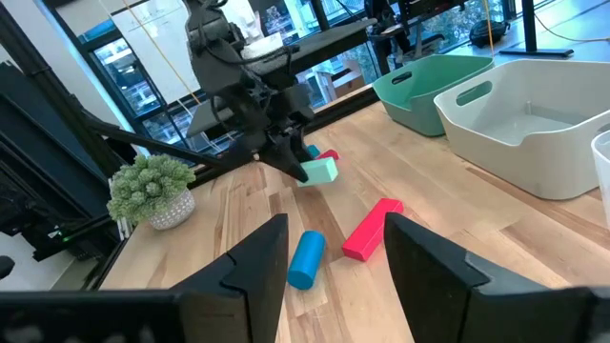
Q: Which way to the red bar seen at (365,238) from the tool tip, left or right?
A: Right.
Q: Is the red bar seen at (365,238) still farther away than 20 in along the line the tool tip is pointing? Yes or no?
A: No.
